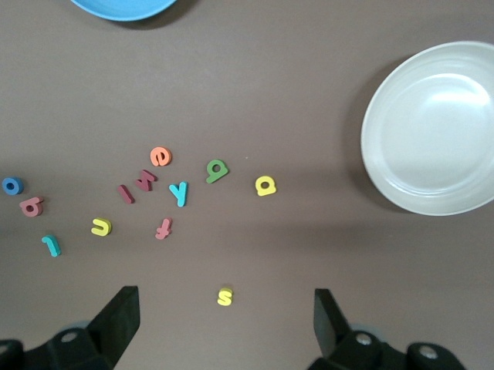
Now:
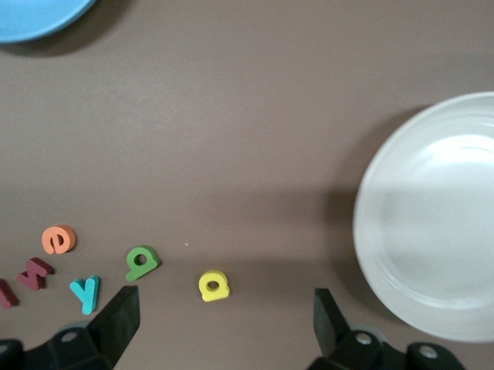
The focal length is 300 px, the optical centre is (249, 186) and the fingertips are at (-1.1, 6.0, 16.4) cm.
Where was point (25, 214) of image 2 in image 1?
[138, 139]
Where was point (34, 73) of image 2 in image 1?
[141, 41]
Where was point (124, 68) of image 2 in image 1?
[203, 35]
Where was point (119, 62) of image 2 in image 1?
[199, 31]
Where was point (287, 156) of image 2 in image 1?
[316, 94]
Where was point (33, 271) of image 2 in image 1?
[145, 178]
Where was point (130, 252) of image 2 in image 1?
[209, 163]
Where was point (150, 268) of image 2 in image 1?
[222, 174]
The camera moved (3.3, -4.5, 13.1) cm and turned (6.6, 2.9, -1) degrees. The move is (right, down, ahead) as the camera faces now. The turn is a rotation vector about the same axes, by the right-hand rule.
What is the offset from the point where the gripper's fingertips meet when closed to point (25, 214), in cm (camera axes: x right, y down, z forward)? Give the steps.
Match in image 1: (138, 139)
Lens distortion: small
Without the rotation = (138, 139) rotated by (-6.6, -2.9, 1) degrees = (122, 171)
Disparity in x = 122 − 25 = 97 px
Pixels from centre = 122 − 249 = -127 px
Depth = (focal length × move right − pixels from centre × move ahead) / disparity = (300 × 3.3 − (-127) × 13.1) / 97 = (990 − (-1663.7)) / 97 = 2653.7 / 97 = 27.4 cm
Right of the camera ≈ -20.8 cm
Down from the camera ≈ 2.6 cm
From the fingertips = (right, down, depth) − fingertips = (-20.8, 2.6, 27.4) − (-1.1, 6.0, 16.4) = (-19.7, -3.4, 11.0) cm
Between the fingers? no
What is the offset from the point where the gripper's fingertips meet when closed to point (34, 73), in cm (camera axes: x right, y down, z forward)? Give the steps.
Match in image 1: (141, 41)
Lens distortion: small
Without the rotation = (141, 41) rotated by (-6.6, -2.9, 1) degrees = (131, 77)
Disparity in x = 131 − 34 = 97 px
Pixels from centre = 131 − 249 = -118 px
Depth = (focal length × move right − pixels from centre × move ahead) / disparity = (300 × 3.3 − (-118) × 13.1) / 97 = (990 − (-1545.8)) / 97 = 2535.8 / 97 = 26.1 cm
Right of the camera ≈ -18.9 cm
Down from the camera ≈ -10.0 cm
From the fingertips = (right, down, depth) − fingertips = (-18.9, -10.0, 26.1) − (-1.1, 6.0, 16.4) = (-17.8, -16.0, 9.7) cm
Between the fingers? no
